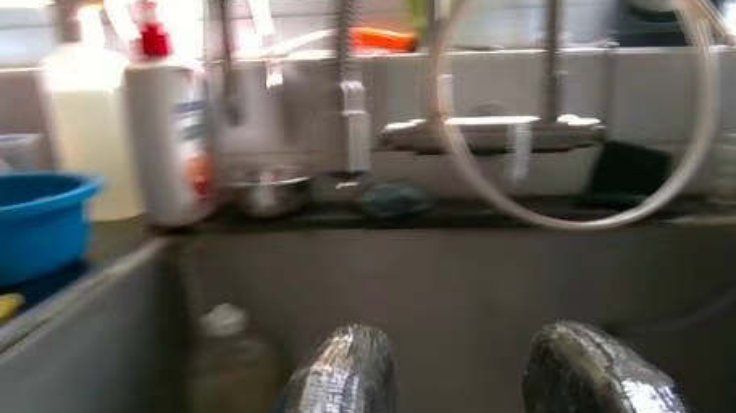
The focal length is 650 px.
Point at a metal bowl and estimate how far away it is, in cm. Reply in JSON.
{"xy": [271, 192], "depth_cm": 57.0}
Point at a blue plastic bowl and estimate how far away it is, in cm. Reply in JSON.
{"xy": [5, 216], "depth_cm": 40.3}
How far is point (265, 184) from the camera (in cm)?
57.1
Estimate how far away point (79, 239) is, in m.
0.46
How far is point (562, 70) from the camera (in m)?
0.54
